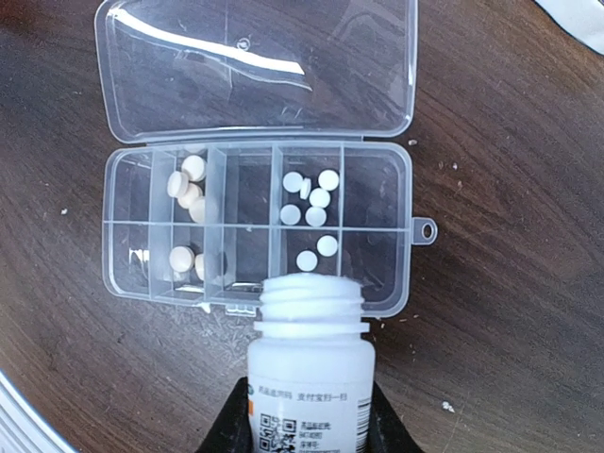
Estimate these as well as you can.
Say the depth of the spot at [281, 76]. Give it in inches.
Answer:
5.2 inches.
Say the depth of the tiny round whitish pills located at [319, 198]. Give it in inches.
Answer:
5.0 inches.
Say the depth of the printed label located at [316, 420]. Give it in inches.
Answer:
2.3 inches.
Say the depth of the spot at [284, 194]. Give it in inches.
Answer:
5.1 inches.
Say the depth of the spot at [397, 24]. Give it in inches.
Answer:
5.1 inches.
